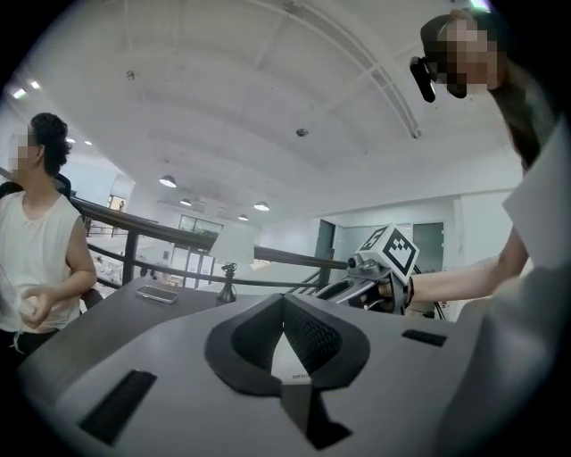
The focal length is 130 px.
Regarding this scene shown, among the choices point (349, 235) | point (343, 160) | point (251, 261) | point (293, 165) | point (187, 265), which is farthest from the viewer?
point (187, 265)

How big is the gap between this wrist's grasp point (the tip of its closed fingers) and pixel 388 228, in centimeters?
16.7

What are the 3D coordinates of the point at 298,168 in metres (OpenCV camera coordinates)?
(0.446, -1.828, 3.770)

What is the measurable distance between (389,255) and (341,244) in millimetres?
4857

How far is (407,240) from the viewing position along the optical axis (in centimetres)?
15.6

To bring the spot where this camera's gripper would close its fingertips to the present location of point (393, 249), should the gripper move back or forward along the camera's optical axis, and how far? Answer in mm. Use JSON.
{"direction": "forward", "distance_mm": 41}

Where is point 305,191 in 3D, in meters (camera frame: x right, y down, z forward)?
(0.709, -1.230, 4.182)

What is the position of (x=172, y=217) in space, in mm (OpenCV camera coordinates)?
(-5273, -598, 5358)

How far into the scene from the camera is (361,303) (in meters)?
0.14

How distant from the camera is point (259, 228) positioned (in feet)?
22.17

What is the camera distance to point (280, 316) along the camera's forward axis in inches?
3.74

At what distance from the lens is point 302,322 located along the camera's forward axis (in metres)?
0.08

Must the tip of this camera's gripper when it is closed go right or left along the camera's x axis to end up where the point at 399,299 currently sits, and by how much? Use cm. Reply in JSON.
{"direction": "right", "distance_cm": 14.4}

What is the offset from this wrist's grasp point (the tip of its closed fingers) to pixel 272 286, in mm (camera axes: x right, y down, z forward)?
(-85, 350, 811)

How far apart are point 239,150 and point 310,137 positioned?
1978 mm

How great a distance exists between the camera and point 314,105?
1.88 m

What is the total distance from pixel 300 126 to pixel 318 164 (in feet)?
4.24

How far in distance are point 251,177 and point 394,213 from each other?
462.2cm

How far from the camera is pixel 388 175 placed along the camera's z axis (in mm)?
2098

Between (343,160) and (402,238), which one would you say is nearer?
(402,238)

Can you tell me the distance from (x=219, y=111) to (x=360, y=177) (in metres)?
3.40

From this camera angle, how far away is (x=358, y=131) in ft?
7.10

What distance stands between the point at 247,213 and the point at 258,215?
0.57 m

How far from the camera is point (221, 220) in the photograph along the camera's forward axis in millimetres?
6451

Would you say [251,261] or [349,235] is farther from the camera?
[349,235]

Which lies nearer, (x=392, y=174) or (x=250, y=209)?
(x=392, y=174)

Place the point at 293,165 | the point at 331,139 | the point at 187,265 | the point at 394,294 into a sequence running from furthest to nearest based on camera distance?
the point at 187,265
the point at 293,165
the point at 331,139
the point at 394,294
